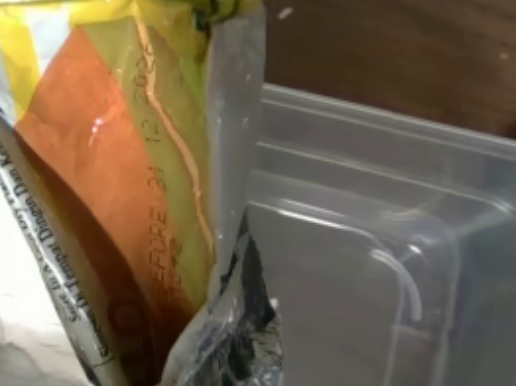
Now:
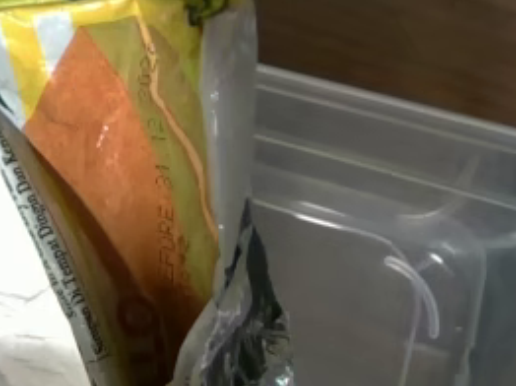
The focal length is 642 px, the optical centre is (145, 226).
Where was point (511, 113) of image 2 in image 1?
[479, 121]
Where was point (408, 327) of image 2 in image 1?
[394, 312]
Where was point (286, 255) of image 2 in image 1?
[280, 250]
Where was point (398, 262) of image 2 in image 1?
[383, 254]
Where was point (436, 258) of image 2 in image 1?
[415, 250]
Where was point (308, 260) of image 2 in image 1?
[303, 255]
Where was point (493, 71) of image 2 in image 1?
[463, 85]
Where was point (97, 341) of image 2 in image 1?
moved
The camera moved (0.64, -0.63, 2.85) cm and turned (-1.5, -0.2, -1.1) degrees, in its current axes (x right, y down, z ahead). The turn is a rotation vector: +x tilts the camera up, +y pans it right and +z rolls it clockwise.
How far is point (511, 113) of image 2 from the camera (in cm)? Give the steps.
Same point in image 1: (479, 121)
Lens distortion: small
Without the rotation = (479, 121) rotated by (1.5, 0.2, 1.1) degrees = (486, 110)
Parallax in x = 486 − 511 = -25 px
Pixels from centre = 486 − 145 = 341 px
Depth = (focal length × move right − pixels from centre × move ahead) / parallax = (642 × 0.64 − 341 × 2.85) / (-25) = (410.88 − 971.85) / (-25) = -560.97 / (-25) = 22.4 cm
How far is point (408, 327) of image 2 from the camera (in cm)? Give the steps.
Same point in image 1: (394, 312)
Lens distortion: small
Without the rotation = (394, 312) rotated by (1.5, 0.2, 1.1) degrees = (394, 300)
Parallax in y = 300 − 327 = -27 px
Pixels from centre = 300 − 226 = 74 px
Depth = (focal length × move down − pixels from centre × move ahead) / parallax = (642 × (-0.63) − 74 × 2.85) / (-27) = (-404.46 − 210.9) / (-27) = -615.36 / (-27) = 22.8 cm
